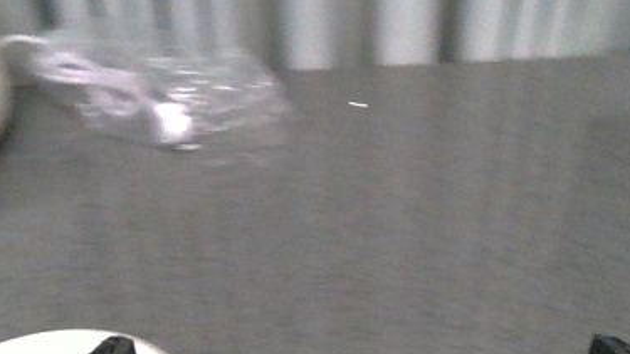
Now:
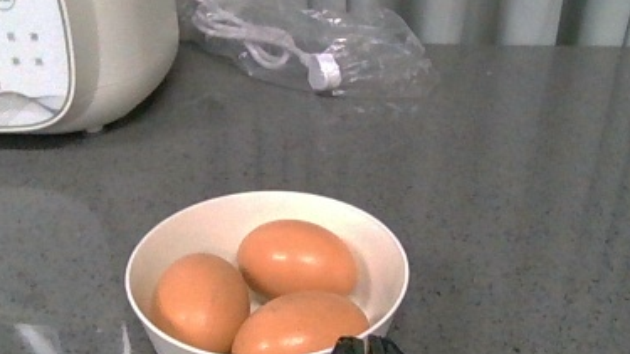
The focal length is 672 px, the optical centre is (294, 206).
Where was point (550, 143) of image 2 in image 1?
[415, 194]
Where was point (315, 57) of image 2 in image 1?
[161, 107]
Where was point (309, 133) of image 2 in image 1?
[151, 202]
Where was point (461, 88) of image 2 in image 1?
[327, 125]
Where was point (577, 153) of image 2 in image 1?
[442, 205]
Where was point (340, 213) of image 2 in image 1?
out of view
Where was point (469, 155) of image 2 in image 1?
[325, 218]
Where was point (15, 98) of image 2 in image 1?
out of view
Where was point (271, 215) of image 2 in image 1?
out of view
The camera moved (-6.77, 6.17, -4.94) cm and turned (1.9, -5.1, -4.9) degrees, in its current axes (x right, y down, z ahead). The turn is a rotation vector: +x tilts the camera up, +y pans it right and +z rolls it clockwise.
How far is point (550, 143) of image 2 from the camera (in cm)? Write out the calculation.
Match in image 1: (415, 194)
Lens distortion: small
With the camera's turn undone = (415, 194) rotated by (-1.9, 5.1, 4.9) degrees = (478, 229)
Shift in y = 229 - 143 = 86 px
Pixels from centre = 229 - 206 = 23 px
Depth = (focal length * move down - pixels from centre * move ahead) / shift = (672 * 6.17 - 23 * (-4.94)) / 86 = (4146.24 - (-113.62)) / 86 = 4259.86 / 86 = 49.5 cm
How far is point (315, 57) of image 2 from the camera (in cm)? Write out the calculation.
Match in image 1: (161, 107)
Lens distortion: small
With the camera's turn undone = (161, 107) rotated by (-1.9, 5.1, 4.9) degrees = (230, 123)
Shift in x = 230 - 315 = -85 px
Pixels from centre = 230 - 294 = -64 px
Depth = (focal length * move right - pixels from centre * move ahead) / shift = (672 * (-6.77) - (-64) * (-4.94)) / (-85) = (-4549.44 - 316.16) / (-85) = -4865.6 / (-85) = 57.2 cm
